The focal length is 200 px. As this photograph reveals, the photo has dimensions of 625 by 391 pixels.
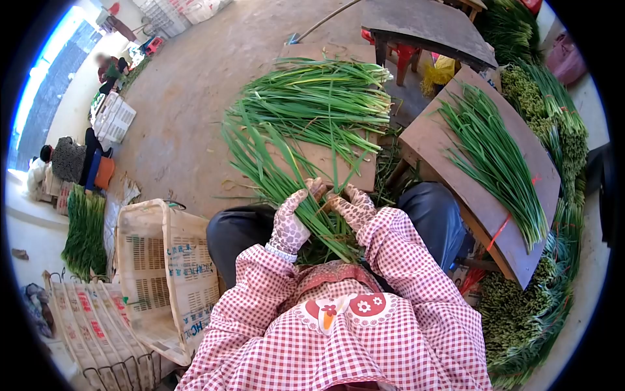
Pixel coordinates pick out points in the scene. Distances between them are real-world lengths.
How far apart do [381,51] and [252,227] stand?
0.81 m

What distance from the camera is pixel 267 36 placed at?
1.14 meters

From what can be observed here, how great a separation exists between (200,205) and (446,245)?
1044 millimetres

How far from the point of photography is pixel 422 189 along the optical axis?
0.38 meters

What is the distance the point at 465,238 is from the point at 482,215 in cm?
44.4

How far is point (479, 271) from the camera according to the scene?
605 millimetres

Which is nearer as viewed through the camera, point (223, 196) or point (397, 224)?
point (397, 224)

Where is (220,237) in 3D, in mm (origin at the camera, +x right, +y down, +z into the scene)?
(-194, 87, 394)

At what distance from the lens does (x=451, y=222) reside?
32.9cm

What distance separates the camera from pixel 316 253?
0.74m

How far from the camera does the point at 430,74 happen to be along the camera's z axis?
77.4 centimetres

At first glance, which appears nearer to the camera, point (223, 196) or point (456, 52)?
point (456, 52)

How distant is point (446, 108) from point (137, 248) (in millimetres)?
1407

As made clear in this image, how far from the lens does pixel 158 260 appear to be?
0.86 m

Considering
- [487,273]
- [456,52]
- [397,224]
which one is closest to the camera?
[397,224]

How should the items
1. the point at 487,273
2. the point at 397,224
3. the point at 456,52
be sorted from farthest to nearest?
the point at 487,273 → the point at 456,52 → the point at 397,224

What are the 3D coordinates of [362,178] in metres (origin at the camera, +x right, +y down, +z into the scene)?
(0.125, -0.044, 0.466)

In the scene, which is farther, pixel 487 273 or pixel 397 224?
pixel 487 273

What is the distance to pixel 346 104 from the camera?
458 millimetres

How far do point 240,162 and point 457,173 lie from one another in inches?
19.44

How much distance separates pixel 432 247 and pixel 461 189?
0.17 meters

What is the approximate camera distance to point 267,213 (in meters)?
0.48

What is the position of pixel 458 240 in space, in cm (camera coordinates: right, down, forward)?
(32.1, 9.6, 33.9)
